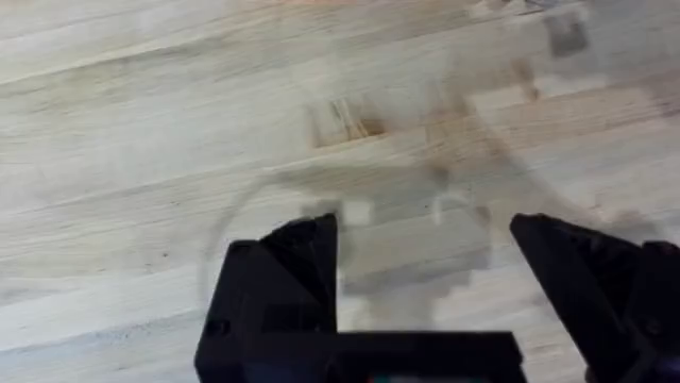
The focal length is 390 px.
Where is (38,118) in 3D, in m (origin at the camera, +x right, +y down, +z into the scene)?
(-0.315, -0.081, 0.409)

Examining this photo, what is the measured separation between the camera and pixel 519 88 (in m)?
0.400

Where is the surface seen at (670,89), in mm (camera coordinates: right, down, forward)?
(342, -108, 396)

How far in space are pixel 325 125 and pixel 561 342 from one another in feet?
1.078

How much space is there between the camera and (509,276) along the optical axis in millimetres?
397

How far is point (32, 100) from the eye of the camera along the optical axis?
409mm

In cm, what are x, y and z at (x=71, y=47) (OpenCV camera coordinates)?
(-28.1, -15.7, 40.9)

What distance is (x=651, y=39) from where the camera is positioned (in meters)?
0.397

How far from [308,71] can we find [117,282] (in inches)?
11.71

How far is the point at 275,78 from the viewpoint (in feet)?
1.328

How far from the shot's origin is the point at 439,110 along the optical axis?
1.315 feet

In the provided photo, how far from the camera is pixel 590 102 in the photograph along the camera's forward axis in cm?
39.7

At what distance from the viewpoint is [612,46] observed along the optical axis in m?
0.398

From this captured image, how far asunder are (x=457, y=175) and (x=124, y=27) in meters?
0.382

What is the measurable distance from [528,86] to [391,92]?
14.1 cm

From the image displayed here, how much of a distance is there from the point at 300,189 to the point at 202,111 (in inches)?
5.19

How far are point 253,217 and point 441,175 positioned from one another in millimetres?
200

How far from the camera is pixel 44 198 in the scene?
40.7 cm
